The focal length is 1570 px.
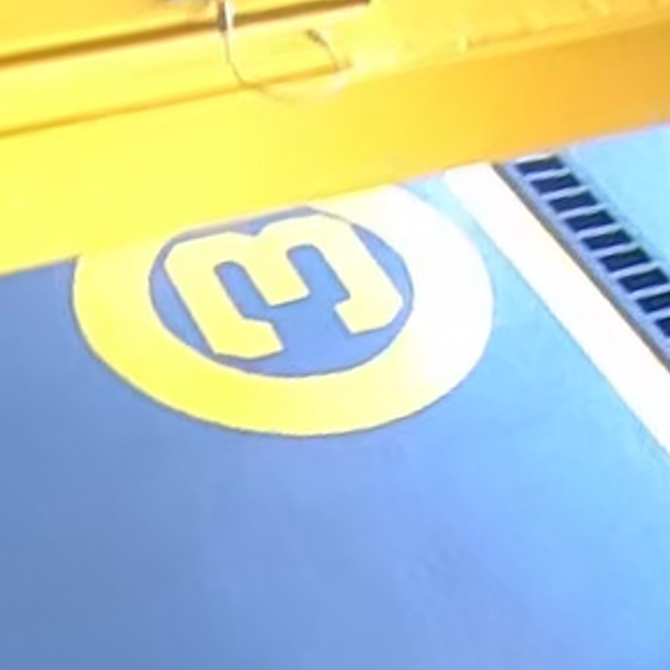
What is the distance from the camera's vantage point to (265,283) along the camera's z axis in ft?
7.648

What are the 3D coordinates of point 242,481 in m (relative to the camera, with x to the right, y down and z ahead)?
(-0.124, 0.195, 2.091)

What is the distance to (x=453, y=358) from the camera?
7.410ft

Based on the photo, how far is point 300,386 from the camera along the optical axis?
2.211m

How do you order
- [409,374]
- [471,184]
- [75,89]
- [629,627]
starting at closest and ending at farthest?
[75,89]
[629,627]
[409,374]
[471,184]

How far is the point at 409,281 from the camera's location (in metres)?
2.341

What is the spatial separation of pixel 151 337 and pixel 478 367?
47.3cm

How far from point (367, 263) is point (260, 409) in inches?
12.39

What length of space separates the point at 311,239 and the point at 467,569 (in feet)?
2.067

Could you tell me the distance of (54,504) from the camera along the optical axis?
6.550 feet

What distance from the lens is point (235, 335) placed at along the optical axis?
2275 millimetres

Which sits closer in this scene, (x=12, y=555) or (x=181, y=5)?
(x=181, y=5)

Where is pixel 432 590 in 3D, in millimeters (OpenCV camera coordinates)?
(124, 324, 1986)

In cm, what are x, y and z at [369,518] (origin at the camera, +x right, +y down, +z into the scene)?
(4.6, 24.3, 207.5)

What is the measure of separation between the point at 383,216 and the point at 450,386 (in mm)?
350

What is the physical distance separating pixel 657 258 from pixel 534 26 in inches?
65.94

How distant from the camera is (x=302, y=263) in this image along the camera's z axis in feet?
7.794

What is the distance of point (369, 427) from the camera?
7.124 feet

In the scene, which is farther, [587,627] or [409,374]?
[409,374]

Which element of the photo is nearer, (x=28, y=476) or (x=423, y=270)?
(x=28, y=476)

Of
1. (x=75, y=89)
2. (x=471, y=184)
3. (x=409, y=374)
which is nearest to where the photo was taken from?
(x=75, y=89)

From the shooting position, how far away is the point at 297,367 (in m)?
2.238

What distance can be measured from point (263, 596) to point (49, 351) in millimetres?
451
